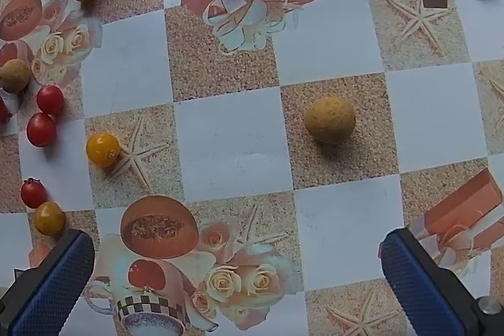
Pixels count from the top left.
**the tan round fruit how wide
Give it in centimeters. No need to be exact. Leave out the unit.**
3

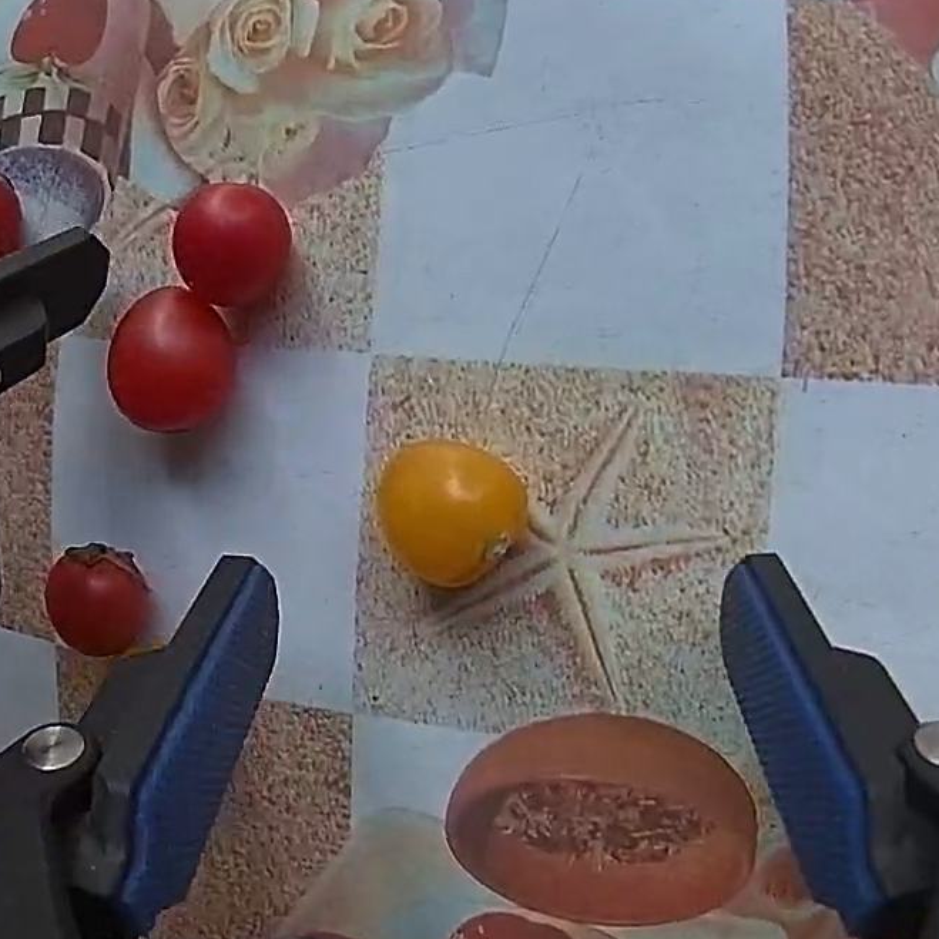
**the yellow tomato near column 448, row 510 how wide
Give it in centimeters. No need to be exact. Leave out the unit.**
2

